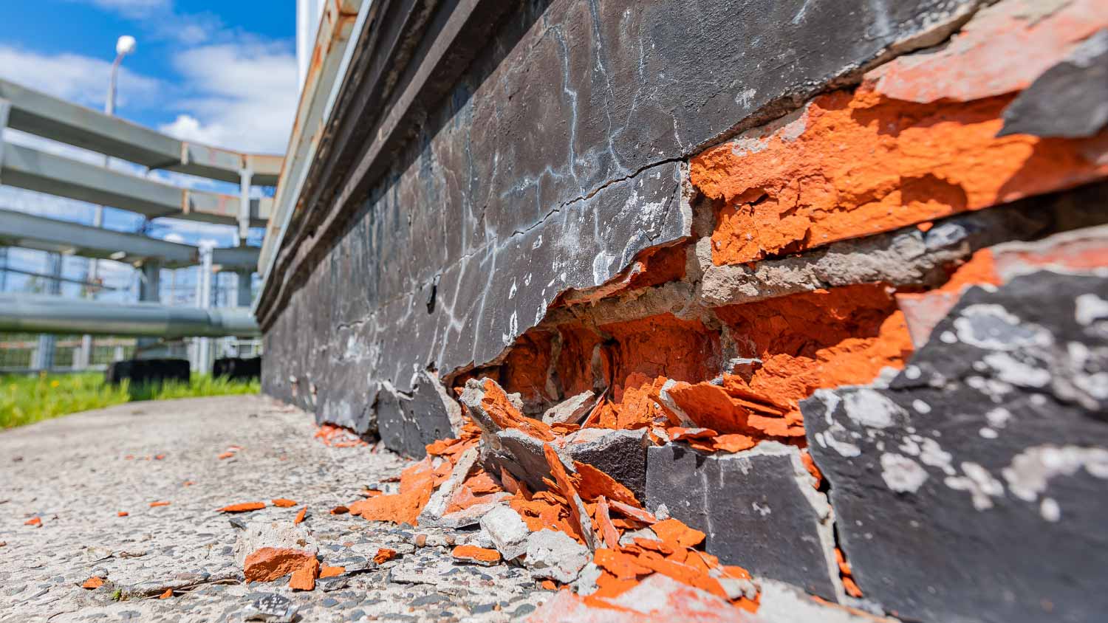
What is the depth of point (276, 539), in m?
0.368
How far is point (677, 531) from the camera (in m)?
0.304
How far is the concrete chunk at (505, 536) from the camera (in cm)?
35.8
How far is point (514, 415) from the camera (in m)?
0.438
